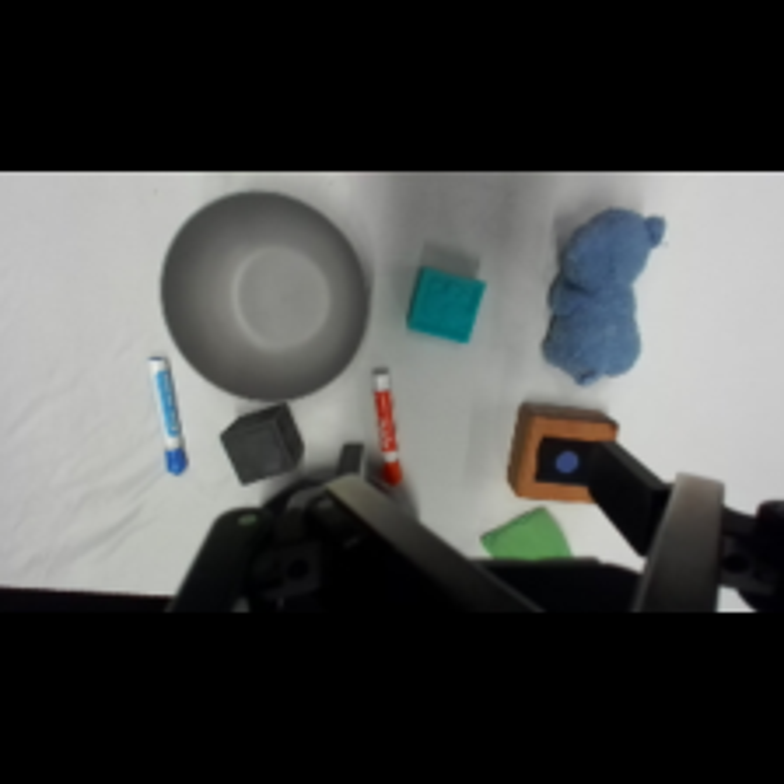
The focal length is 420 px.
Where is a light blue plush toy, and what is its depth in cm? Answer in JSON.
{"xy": [600, 295], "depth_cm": 37.2}
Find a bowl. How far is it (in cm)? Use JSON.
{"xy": [267, 295], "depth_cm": 40.9}
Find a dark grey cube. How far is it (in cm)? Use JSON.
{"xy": [260, 442], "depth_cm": 39.7}
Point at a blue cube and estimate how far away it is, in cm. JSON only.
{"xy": [449, 302], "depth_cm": 36.9}
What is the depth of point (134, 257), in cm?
40.1
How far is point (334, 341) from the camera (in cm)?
40.9
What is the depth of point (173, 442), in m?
0.437
